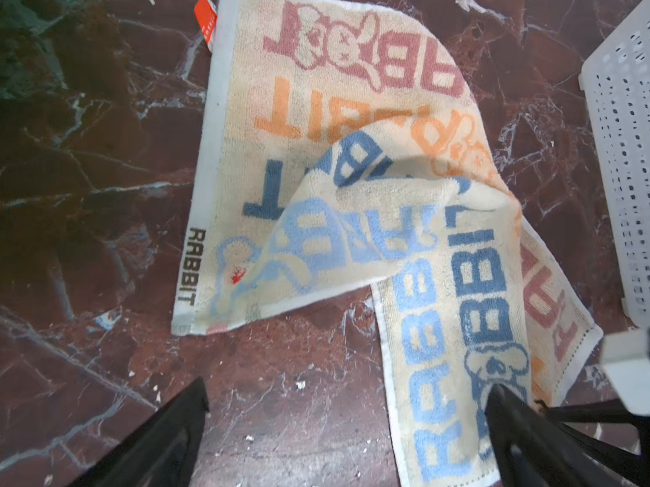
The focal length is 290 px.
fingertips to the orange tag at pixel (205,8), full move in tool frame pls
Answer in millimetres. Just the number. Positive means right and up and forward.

[-98, 133, 198]

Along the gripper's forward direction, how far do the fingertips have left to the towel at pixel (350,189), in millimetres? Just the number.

147

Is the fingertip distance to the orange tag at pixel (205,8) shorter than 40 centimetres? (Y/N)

Y

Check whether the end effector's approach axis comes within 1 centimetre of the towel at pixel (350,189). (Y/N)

N

